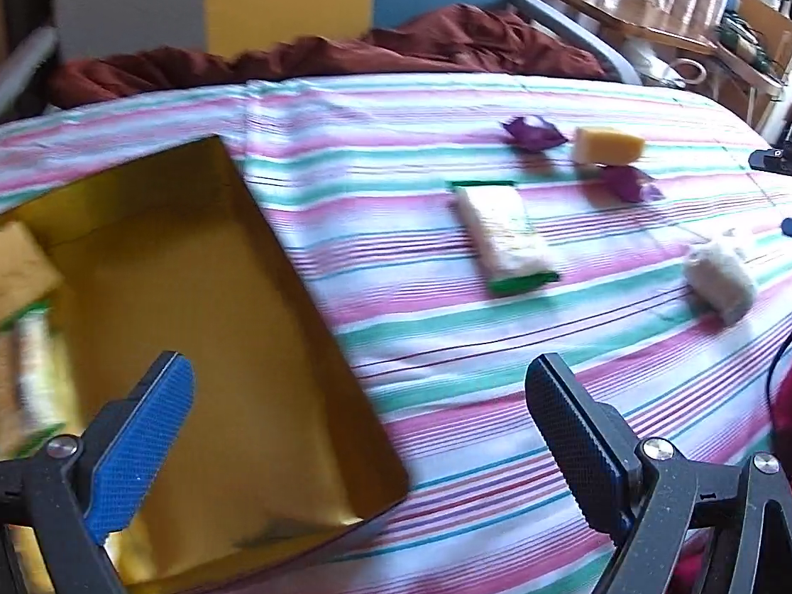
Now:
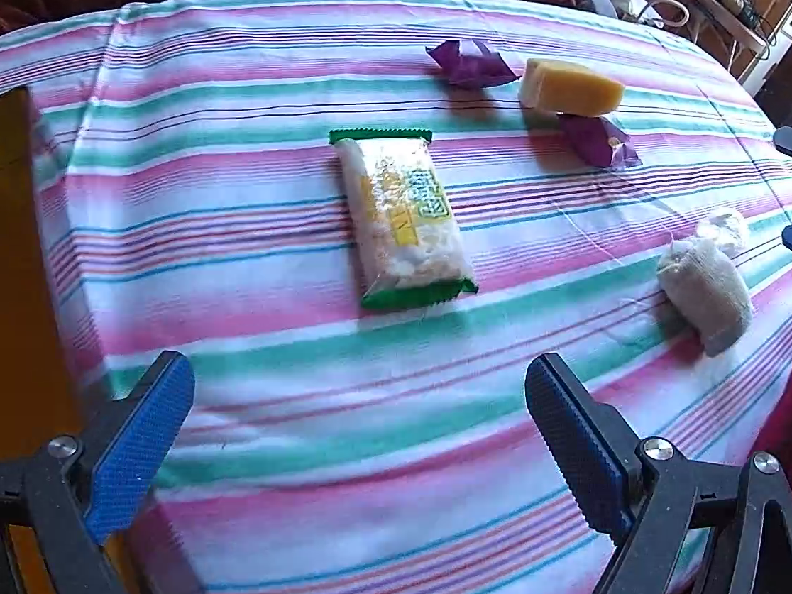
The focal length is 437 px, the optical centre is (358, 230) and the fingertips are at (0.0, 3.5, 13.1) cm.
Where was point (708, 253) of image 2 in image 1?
[718, 250]
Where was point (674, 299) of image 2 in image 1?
[697, 287]
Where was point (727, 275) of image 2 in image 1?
[733, 264]
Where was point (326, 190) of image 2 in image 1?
[451, 221]
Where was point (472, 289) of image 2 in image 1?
[557, 280]
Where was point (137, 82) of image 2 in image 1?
[285, 144]
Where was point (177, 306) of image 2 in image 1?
[358, 295]
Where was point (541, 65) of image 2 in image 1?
[584, 130]
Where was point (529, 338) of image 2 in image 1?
[597, 313]
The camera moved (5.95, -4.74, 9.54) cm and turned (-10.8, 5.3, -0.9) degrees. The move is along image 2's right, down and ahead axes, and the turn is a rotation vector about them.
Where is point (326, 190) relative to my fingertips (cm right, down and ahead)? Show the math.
Match in image 1: (451, 221)
Lens distortion: small
Without the rotation = (451, 221) rotated by (10.8, -5.3, 0.9) degrees = (412, 139)
Disparity in x = 412 - 326 = 86 px
Pixels from centre = 412 - 358 = 54 px
Depth = (focal length * move right - pixels from centre * move ahead) / disparity = (437 * 5.95 - 54 * 9.54) / 86 = (2600.15 - 515.16) / 86 = 2084.99 / 86 = 24.2 cm
Right of the camera = (x - centre x) * depth / focal length = (326 - 358) * 24.2 / 437 = -1.8 cm
Down from the camera = (y - centre y) * depth / focal length = (190 - 230) * 24.2 / 437 = -2.2 cm
From the fingertips = (right, down, depth) - fingertips = (-1.8, -2.2, 24.2) - (0.0, 3.5, 13.1) = (-1.8, -5.7, 11.1) cm
Between the fingers? no
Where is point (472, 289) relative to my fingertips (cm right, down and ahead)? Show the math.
Match in image 1: (557, 280)
Lens distortion: noticeable, but triangulation still works here
Without the rotation = (557, 280) rotated by (10.8, -5.3, 0.9) degrees = (509, 200)
Disparity in y = 200 - 289 = -89 px
Pixels from centre = 200 - 230 = -30 px
Depth = (focal length * move down - pixels from centre * move ahead) / disparity = (437 * (-4.74) - (-30) * 9.54) / (-89) = (-2071.38 - (-286.2)) / (-89) = -1785.18 / (-89) = 20.1 cm
Right of the camera ≈ 5.4 cm
Down from the camera ≈ 2.8 cm
From the fingertips = (right, down, depth) - fingertips = (5.4, 2.8, 20.1) - (0.0, 3.5, 13.1) = (5.4, -0.7, 7.0) cm
Between the fingers? no
